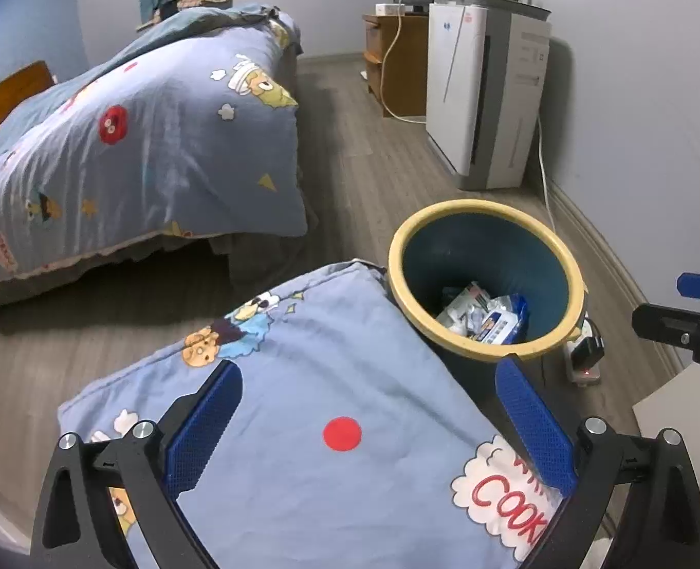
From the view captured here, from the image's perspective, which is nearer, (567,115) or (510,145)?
(567,115)

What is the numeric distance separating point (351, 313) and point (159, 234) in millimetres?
485

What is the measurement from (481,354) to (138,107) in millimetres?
651

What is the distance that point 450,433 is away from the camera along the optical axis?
0.886 ft

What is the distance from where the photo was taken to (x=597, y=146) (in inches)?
22.04

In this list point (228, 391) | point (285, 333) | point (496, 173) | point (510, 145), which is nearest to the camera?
point (228, 391)

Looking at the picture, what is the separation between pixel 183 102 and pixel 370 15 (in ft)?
3.918

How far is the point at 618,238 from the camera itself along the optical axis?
0.568 metres

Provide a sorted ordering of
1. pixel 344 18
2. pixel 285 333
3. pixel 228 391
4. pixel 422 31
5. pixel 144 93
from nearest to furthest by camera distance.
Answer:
pixel 228 391, pixel 285 333, pixel 144 93, pixel 422 31, pixel 344 18

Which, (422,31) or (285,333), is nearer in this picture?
(285,333)

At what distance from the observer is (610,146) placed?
1.697ft

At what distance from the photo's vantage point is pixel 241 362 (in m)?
0.345

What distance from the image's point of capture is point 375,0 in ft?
6.368

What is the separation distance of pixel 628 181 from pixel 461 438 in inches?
27.71

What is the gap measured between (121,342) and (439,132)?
116.2 centimetres

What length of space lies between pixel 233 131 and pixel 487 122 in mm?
661

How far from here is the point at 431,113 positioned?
993 millimetres

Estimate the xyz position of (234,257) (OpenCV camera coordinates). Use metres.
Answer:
(-0.258, -0.059, 0.668)

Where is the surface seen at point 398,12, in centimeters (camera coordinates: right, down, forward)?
(17.7, -112.1, 93.5)

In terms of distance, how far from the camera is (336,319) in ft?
1.186

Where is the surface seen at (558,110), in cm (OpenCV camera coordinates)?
(59.4, -49.8, 65.9)

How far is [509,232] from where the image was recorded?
44.0cm

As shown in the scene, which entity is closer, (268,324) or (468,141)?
(268,324)
